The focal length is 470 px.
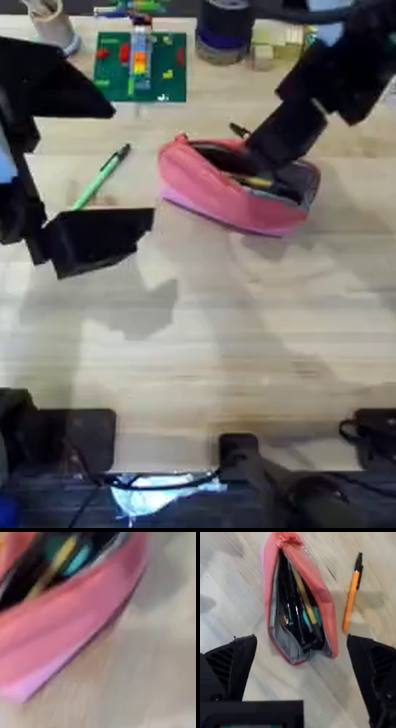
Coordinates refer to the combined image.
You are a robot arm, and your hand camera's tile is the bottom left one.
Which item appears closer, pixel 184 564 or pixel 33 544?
pixel 33 544

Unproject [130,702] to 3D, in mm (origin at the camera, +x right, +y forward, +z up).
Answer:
(27, 422, -64)

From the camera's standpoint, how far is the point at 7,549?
38.3 centimetres

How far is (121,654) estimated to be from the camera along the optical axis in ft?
1.44

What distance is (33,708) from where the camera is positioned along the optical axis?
423 millimetres

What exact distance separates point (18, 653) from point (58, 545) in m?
0.12

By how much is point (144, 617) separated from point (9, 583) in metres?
0.14

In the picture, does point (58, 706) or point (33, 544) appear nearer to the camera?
point (33, 544)

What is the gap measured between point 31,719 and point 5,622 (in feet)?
0.36

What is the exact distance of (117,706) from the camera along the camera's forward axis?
1.381 ft

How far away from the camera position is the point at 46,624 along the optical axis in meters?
0.38

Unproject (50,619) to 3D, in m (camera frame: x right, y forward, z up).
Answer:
(-0.038, 0.376, 0.008)

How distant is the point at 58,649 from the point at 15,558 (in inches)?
3.39

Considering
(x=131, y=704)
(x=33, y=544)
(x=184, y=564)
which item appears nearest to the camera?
(x=33, y=544)

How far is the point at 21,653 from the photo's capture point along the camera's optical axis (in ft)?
1.26

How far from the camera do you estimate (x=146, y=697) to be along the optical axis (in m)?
0.42

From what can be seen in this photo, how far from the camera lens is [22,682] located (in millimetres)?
406

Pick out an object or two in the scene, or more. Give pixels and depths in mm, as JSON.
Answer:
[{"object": "bag", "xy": [64, 587], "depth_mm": 365}]
